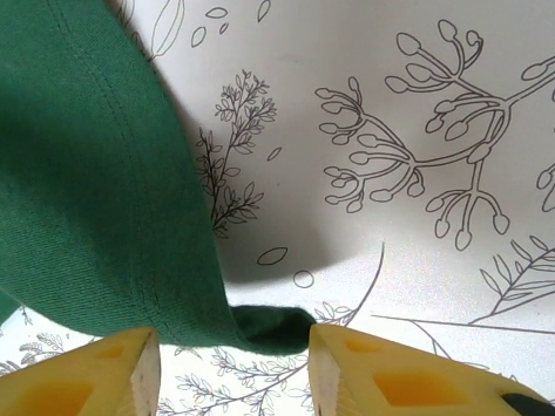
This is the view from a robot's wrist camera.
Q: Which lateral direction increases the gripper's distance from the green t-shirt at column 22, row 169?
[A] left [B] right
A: [B] right
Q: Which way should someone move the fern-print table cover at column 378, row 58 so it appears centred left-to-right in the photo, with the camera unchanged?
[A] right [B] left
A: [B] left
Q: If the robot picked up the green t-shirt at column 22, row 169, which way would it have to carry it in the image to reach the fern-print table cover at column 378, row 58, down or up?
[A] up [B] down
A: [A] up
